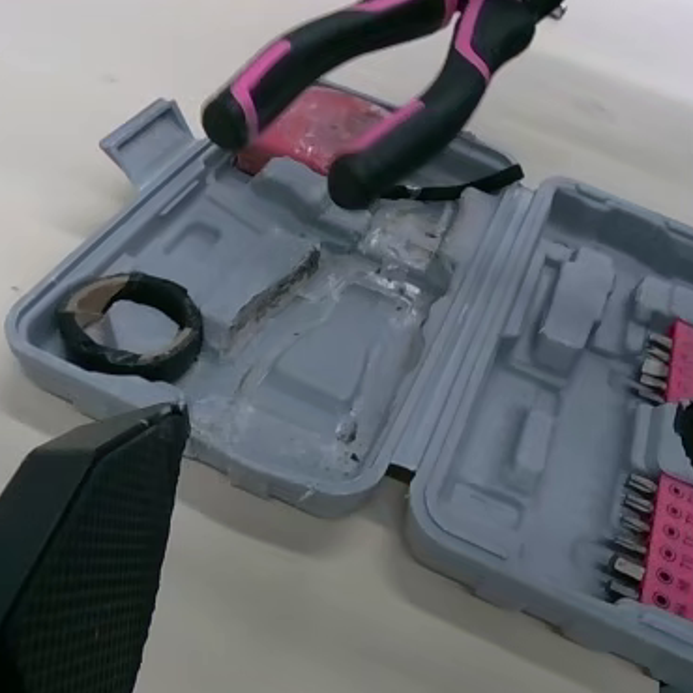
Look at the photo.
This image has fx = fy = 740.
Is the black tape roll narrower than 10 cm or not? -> yes
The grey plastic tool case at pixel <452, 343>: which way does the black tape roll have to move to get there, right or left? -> right
